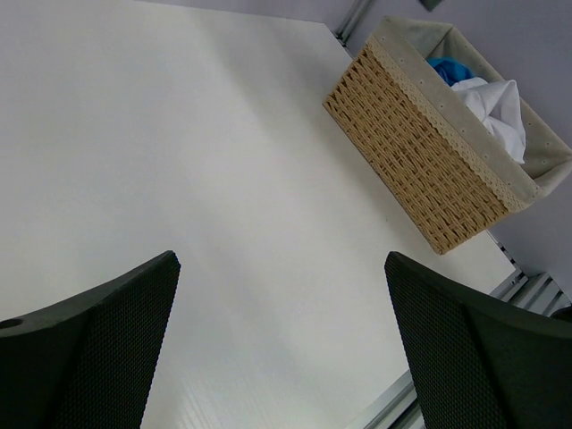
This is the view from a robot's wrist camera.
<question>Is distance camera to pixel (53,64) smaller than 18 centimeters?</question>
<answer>no</answer>
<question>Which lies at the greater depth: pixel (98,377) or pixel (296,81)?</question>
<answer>pixel (296,81)</answer>
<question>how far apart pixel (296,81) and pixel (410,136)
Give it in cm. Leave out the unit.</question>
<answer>24.5</answer>
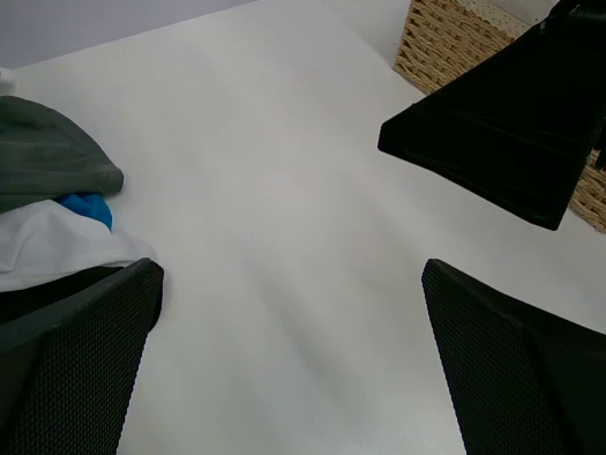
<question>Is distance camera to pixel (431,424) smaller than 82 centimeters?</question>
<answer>yes</answer>
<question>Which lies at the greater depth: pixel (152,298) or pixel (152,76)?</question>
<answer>pixel (152,76)</answer>
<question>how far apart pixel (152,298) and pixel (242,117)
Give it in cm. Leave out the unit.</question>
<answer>45.6</answer>
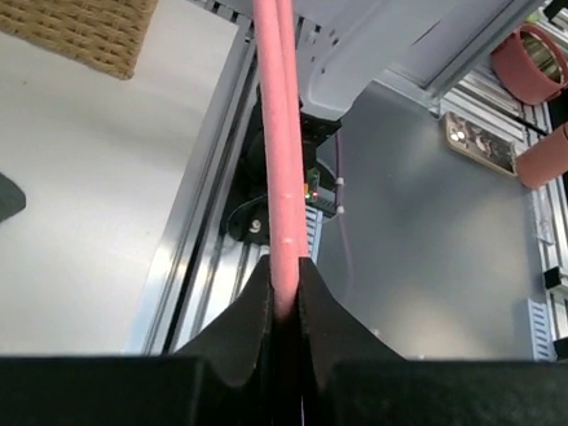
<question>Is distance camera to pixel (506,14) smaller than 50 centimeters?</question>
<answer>no</answer>
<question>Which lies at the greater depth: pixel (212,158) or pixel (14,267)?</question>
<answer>pixel (212,158)</answer>
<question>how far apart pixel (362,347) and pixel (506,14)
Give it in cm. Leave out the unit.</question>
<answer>75.1</answer>
